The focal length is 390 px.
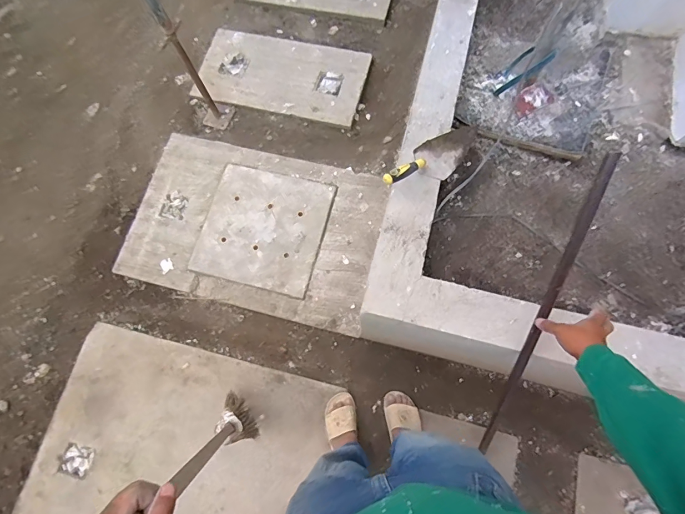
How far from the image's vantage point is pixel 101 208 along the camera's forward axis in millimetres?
1639

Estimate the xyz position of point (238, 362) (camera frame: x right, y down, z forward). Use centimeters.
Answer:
(-39.1, 39.6, 147.1)

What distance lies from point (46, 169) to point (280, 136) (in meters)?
1.01

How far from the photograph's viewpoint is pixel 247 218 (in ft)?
5.24

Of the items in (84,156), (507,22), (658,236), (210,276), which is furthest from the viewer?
(84,156)

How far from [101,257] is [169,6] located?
50.87 inches

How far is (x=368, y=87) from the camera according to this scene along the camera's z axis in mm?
1804

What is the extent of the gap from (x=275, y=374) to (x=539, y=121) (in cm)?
120.3

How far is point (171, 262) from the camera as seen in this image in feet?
5.12

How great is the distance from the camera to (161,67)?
5.919ft

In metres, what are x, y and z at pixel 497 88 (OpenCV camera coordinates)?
(0.465, -0.505, 1.173)

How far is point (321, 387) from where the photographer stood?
4.675ft

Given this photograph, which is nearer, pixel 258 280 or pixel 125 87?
pixel 258 280

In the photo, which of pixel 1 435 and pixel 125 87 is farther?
pixel 125 87

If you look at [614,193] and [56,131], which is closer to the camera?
[614,193]

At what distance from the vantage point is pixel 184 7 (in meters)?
1.93

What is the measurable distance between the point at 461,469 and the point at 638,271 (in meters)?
0.78

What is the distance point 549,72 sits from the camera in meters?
1.17

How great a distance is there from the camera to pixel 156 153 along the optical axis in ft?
5.64

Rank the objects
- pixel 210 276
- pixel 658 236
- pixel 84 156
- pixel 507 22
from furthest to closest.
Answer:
pixel 84 156
pixel 210 276
pixel 507 22
pixel 658 236

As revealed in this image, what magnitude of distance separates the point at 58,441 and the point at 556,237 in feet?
5.82

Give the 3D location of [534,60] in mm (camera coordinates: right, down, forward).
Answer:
(486, -497, 992)

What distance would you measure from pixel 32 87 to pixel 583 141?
7.333 feet
